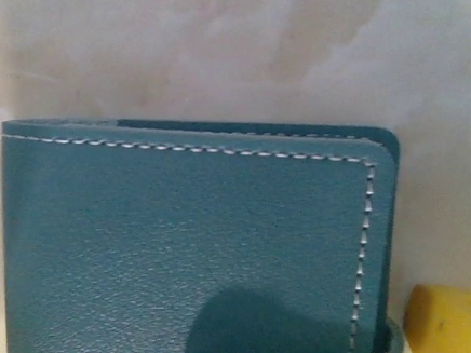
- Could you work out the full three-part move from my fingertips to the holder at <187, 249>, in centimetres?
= left 0.3, up 2.2, back 0.8
